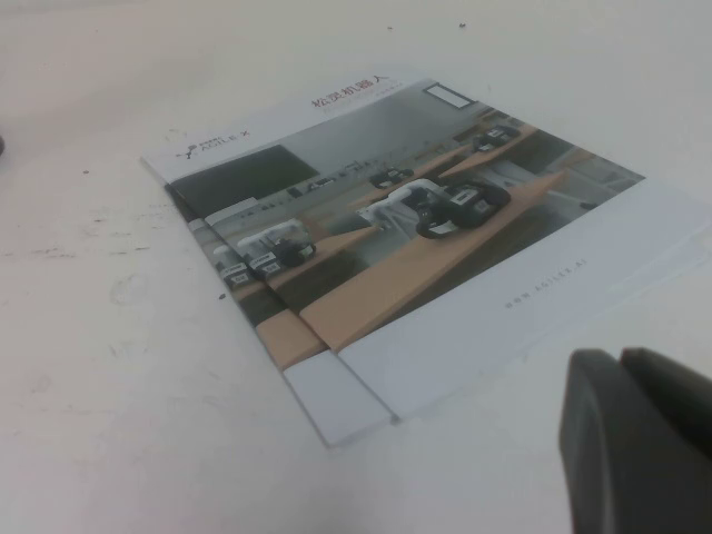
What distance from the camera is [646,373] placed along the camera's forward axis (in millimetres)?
102

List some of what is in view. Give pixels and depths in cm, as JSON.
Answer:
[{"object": "booklet", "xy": [417, 238], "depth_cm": 37.2}]

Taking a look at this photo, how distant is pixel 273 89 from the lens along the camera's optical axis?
54.6 cm

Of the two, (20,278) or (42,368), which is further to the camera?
(20,278)

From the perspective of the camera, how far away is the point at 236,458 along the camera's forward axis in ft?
0.897

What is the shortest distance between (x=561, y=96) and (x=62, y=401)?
0.382m

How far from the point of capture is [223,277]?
36.4 cm

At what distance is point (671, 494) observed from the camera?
71 mm

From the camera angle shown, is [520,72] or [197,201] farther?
[520,72]

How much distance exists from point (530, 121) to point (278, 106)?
0.620ft

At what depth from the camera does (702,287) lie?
0.322 meters

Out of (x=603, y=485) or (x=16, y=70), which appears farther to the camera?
(x=16, y=70)

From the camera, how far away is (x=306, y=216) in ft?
1.315

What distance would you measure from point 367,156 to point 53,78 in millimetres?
336

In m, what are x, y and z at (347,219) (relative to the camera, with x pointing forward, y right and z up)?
(0.393, 0.000, 0.032)

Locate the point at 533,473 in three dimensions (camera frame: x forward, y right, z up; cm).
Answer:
(25.5, 7.0, -7.5)

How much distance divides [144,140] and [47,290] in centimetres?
16.7

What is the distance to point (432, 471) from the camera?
26.0cm
